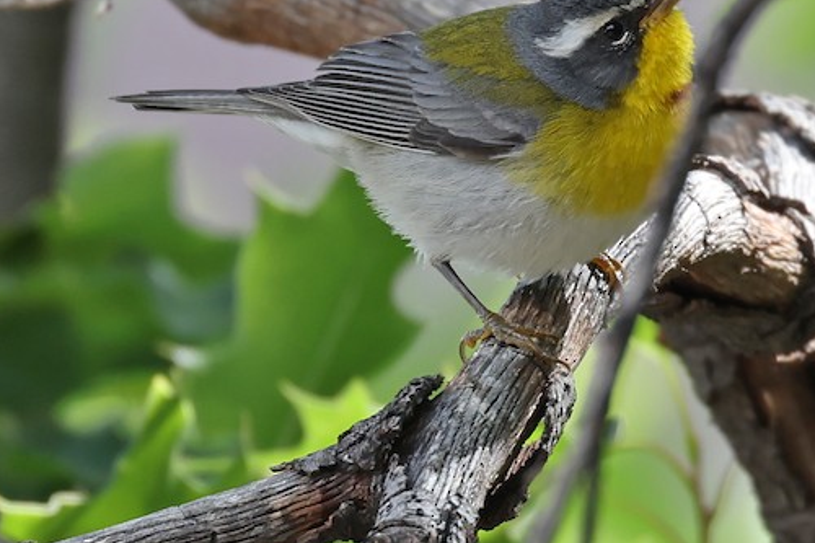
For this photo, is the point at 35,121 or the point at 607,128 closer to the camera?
the point at 607,128

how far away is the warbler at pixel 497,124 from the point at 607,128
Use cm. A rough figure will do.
2 centimeters

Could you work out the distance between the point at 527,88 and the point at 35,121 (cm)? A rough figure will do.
17 centimeters

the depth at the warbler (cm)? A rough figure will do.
53 centimeters

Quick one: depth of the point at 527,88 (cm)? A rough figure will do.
53 centimeters

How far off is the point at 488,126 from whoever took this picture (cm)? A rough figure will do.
53 centimeters

